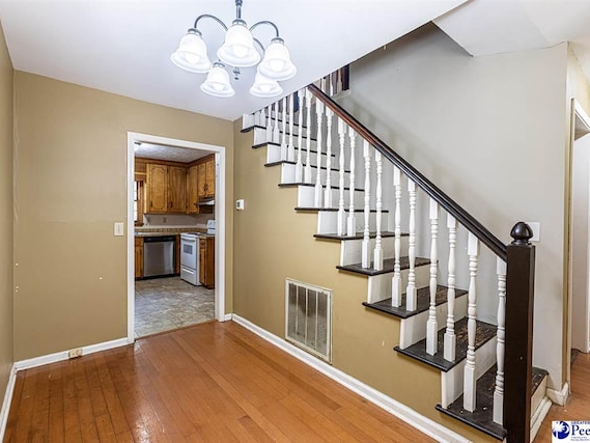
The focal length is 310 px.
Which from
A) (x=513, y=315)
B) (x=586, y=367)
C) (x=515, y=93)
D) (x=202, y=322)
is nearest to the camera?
(x=513, y=315)

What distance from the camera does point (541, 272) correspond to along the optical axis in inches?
81.3

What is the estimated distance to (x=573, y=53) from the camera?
6.91 feet

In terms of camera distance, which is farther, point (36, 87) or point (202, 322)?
point (202, 322)

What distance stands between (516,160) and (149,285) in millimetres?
5231

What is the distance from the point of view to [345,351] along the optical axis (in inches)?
88.8

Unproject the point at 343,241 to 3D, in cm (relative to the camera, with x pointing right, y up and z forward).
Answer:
(35, -14, 228)

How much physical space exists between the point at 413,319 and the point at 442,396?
0.42 meters

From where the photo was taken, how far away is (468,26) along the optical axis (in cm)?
186

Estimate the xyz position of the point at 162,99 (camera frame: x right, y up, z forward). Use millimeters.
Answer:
(-1259, 1158, 2888)

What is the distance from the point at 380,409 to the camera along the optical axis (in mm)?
1969

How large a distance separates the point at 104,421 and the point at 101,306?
1187 mm

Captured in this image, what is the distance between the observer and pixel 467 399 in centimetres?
166

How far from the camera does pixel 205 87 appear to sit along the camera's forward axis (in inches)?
72.4

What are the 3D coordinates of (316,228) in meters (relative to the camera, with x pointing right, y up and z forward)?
(0.17, -0.06, 2.53)

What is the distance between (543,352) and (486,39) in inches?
80.9

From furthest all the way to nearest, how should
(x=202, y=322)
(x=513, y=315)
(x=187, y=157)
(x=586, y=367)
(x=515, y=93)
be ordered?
(x=187, y=157)
(x=202, y=322)
(x=586, y=367)
(x=515, y=93)
(x=513, y=315)

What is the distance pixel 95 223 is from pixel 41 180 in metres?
0.51

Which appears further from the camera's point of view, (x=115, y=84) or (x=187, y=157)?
(x=187, y=157)

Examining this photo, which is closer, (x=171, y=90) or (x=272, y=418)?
(x=272, y=418)

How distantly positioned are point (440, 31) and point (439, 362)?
97.0 inches

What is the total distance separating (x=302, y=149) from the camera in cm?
320

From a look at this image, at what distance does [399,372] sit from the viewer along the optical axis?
6.29ft
